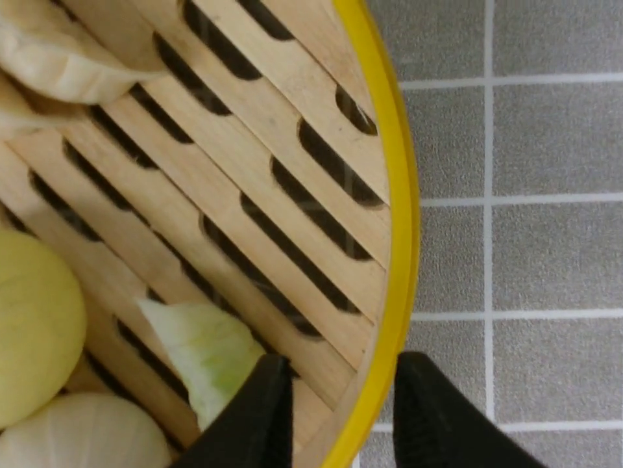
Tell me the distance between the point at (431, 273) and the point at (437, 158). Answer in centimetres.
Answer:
3.8cm
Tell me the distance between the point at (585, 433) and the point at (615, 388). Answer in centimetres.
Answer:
1.8cm
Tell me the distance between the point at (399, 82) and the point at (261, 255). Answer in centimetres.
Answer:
7.2cm
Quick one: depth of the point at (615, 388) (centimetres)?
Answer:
19.8cm
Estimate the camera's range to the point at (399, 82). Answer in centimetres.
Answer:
19.1cm
